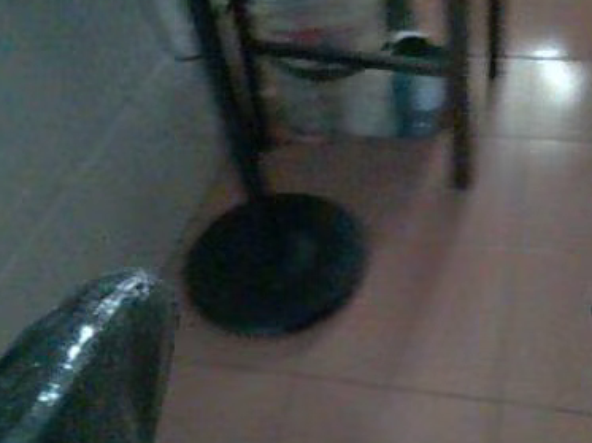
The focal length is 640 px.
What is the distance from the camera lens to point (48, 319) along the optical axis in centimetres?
8.0

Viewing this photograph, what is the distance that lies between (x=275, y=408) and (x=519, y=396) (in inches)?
12.40

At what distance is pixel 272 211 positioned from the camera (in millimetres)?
926

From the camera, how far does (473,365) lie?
81.0cm

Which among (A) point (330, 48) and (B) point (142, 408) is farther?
(A) point (330, 48)

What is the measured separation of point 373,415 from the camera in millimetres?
797

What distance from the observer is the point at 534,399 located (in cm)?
76.6

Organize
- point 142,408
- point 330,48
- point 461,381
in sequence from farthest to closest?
1. point 330,48
2. point 461,381
3. point 142,408

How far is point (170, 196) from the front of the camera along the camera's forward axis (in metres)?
1.02

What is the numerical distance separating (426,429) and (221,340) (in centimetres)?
31.4

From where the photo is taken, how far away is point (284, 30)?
3.306ft

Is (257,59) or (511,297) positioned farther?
(257,59)

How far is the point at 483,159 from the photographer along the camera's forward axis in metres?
1.06

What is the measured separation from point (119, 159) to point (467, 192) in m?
0.52

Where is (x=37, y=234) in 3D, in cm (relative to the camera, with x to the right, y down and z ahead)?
(-29.6, 1.7, 78.7)

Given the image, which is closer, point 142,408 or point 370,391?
point 142,408

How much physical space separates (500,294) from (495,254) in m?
0.07

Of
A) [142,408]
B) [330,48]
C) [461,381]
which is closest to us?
[142,408]

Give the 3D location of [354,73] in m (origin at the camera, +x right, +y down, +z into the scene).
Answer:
(0.097, -0.236, 1.054)

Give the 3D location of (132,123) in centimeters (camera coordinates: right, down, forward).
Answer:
(-21.9, -13.2, 92.4)

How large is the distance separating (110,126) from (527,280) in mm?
601

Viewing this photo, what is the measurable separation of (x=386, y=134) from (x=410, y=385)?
491 mm

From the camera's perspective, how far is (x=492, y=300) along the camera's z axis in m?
0.86
